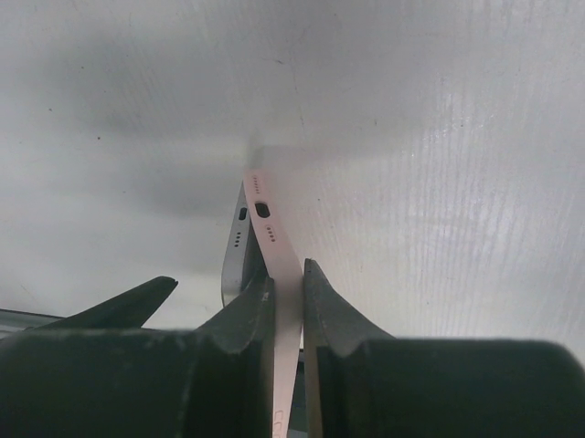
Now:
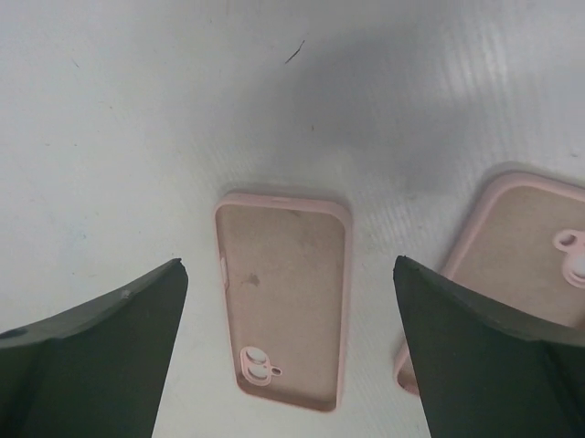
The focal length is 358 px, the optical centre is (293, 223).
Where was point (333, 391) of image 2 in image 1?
out of view
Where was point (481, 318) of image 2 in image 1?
on the gripper
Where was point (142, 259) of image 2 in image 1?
out of view
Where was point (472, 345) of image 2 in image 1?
on the gripper
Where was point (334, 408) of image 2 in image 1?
out of view
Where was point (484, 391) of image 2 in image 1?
on the gripper
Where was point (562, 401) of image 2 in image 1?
on the gripper
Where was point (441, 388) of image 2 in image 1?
on the gripper
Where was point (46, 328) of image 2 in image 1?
on the gripper
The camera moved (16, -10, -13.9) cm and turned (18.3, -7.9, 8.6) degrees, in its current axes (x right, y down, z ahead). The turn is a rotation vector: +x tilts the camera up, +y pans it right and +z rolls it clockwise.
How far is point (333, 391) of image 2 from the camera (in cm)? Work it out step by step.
Same point in image 1: out of view, so can't triangulate
Depth by eye ≈ 26.4 cm
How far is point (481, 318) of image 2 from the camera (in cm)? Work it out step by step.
Same point in image 1: it moves with the camera, so can't triangulate
Depth by eye ≈ 8.3 cm
